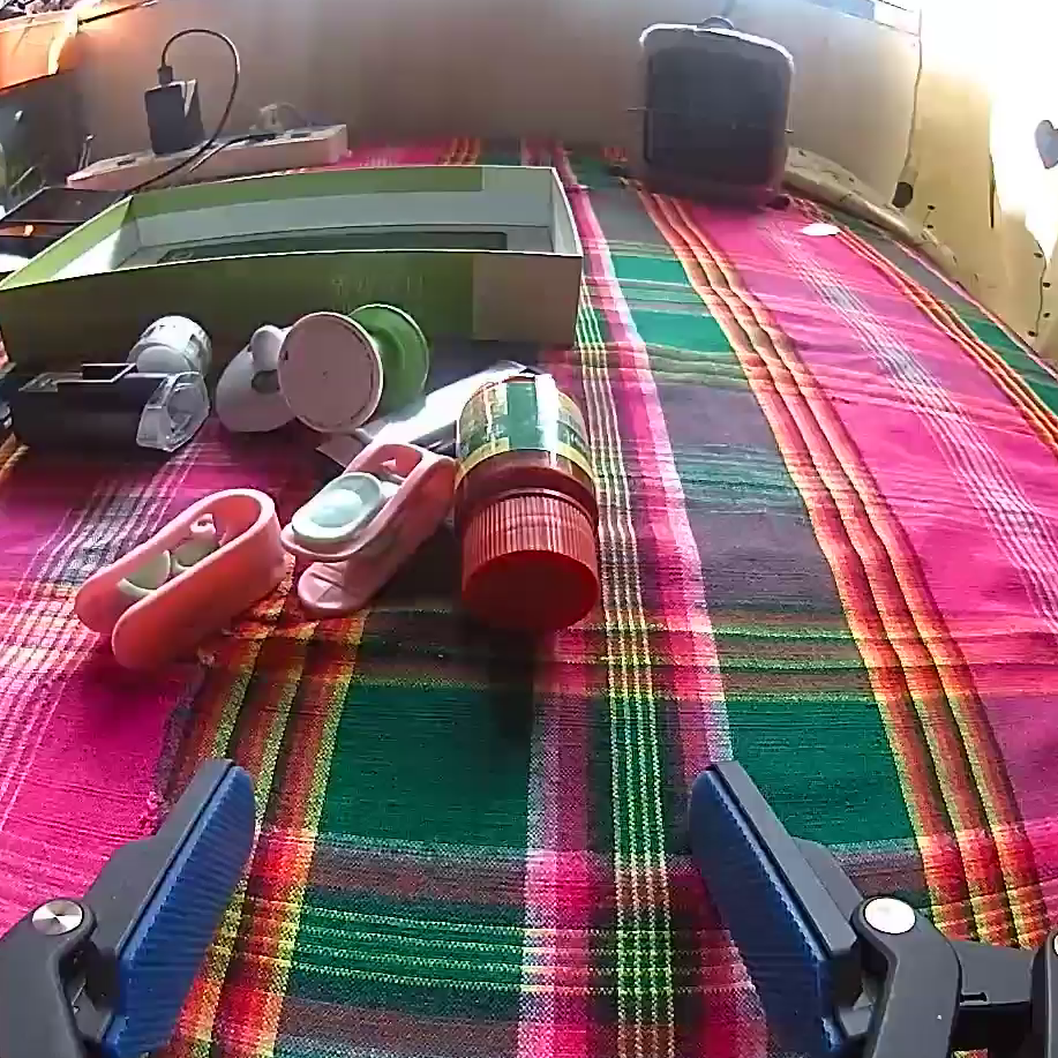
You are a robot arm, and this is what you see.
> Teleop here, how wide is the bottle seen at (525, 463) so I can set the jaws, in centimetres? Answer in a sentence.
The width of the bottle seen at (525, 463) is 3 cm.
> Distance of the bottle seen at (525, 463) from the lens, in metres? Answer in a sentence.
The range from the camera to the bottle seen at (525, 463) is 0.14 m.
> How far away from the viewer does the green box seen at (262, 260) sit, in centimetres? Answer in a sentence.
The distance between the lens and the green box seen at (262, 260) is 22 cm.
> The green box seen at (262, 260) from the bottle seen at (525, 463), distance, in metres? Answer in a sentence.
The distance from the green box seen at (262, 260) to the bottle seen at (525, 463) is 0.15 m.
